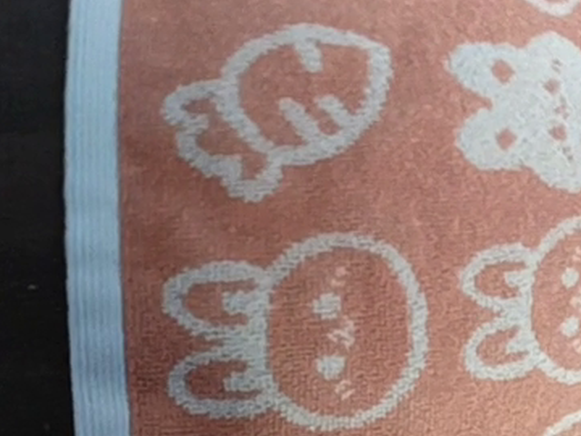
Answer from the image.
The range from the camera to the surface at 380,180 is 13.8 cm.
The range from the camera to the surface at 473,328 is 14.2 cm.
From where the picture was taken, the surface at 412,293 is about 13.8 cm away.
